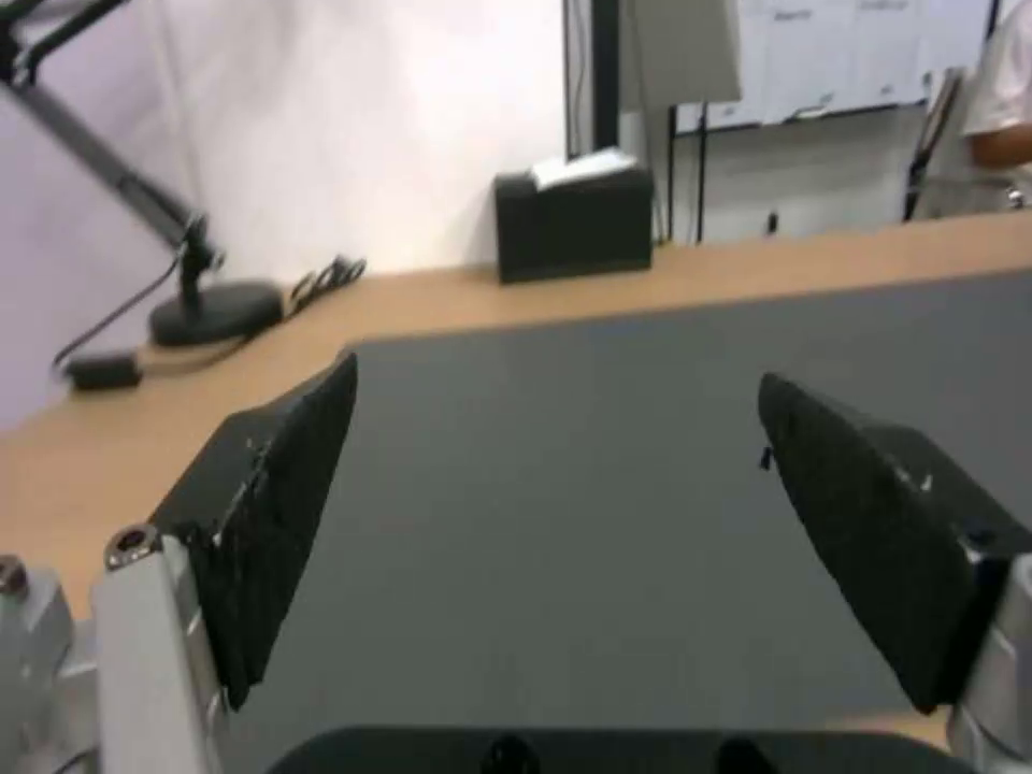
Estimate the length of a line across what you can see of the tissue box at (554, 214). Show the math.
True span ≈ 20.0 cm
Edge pixels: (494, 221), (651, 204)
Span in the image = sqrt((651 - 494)^2 + (221 - 204)^2) = 158 px
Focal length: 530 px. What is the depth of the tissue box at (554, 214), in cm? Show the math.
Distance = focal length * true span / span in the image = 530 * 20.0 / 158 = 67.1 cm
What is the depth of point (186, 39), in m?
0.71
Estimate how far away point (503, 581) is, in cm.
25.5
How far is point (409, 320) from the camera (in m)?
0.60
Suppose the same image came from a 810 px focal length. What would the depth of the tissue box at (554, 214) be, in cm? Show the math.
Distance = focal length * true span / span in the image = 810 * 20.0 / 158 = 102.5 cm
